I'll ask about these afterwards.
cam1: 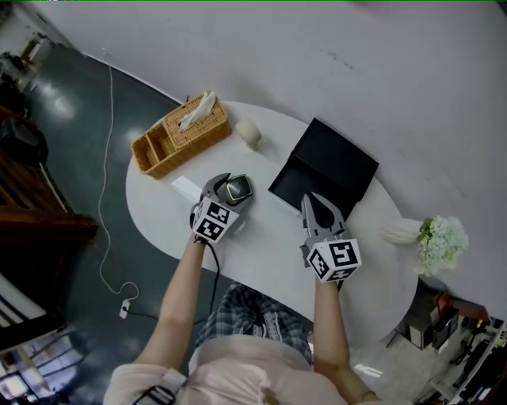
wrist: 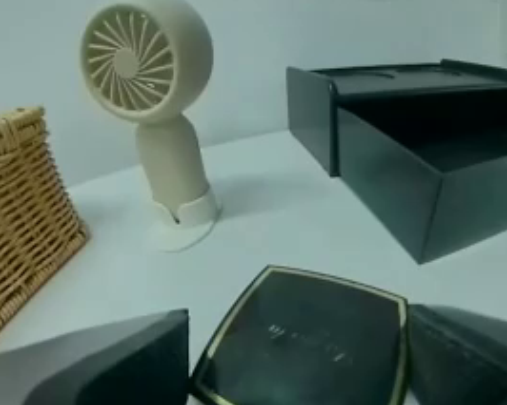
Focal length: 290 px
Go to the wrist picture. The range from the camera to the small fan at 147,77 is 135 mm.
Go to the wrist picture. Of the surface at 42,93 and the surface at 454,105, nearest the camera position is the surface at 454,105.
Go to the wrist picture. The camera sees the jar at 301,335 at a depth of 98 mm.
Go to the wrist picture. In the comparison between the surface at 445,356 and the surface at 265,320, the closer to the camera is the surface at 445,356.
